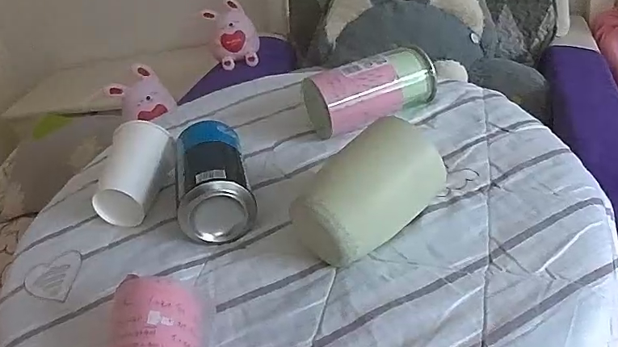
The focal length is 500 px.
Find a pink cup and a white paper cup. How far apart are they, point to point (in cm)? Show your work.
Pink cup: at (161, 341), depth ≈ 27.7 cm
White paper cup: at (130, 182), depth ≈ 43.3 cm
Offset across the image ≈ 12.6 cm
Depth offset = 43.3 - 27.7 = 15.6 cm
Straight-line distance = √(offset across the image² + depth offset²) = √(12.6² + 15.6²) = 20.1 cm
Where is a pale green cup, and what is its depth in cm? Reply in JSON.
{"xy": [371, 190], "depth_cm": 33.9}
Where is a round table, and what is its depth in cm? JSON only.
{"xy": [451, 307], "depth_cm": 31.0}
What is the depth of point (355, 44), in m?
1.026
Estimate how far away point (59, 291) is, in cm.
40.2
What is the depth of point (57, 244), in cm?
45.7
